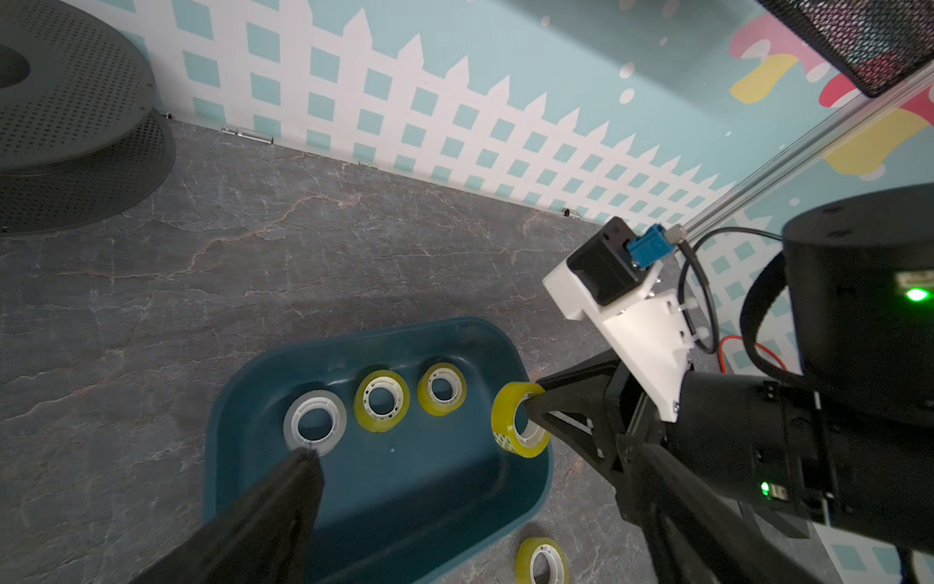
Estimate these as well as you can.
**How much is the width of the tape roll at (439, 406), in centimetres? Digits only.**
5.0

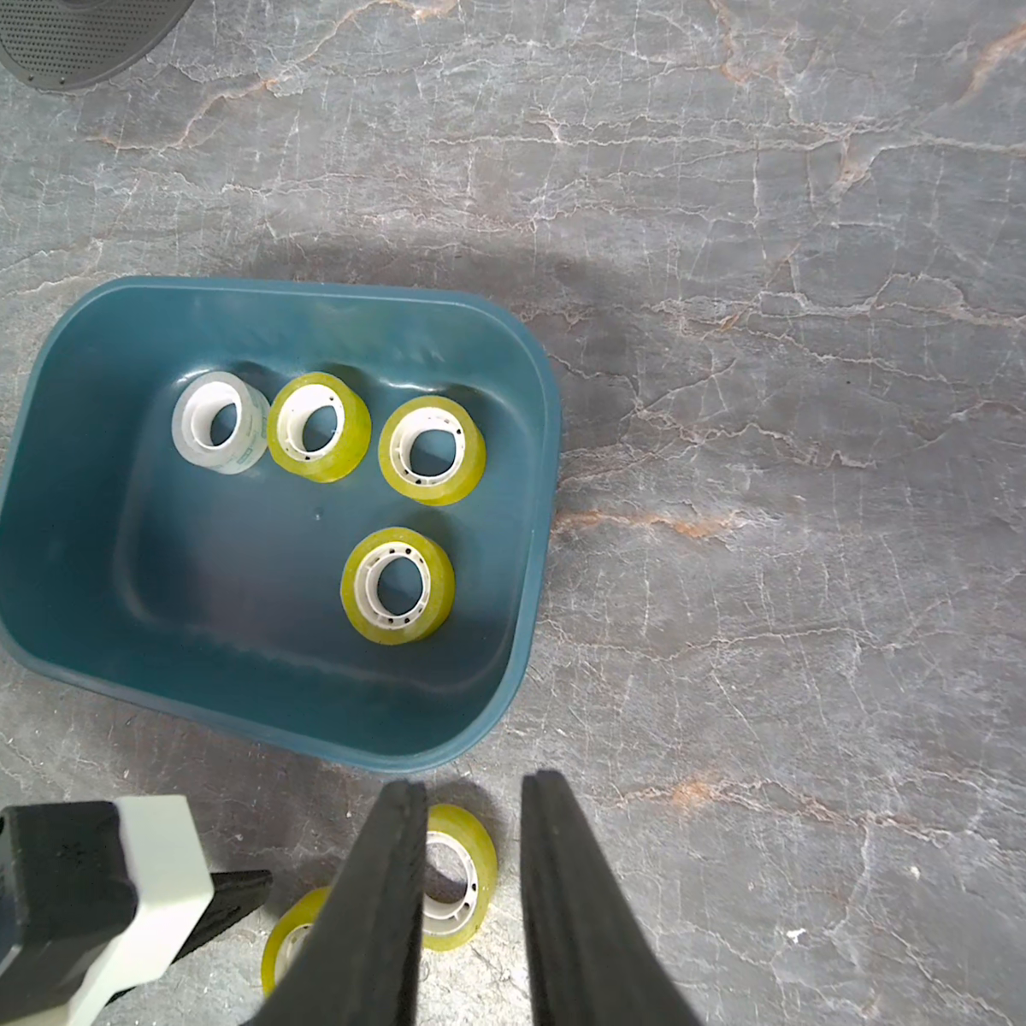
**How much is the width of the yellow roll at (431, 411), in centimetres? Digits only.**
5.1

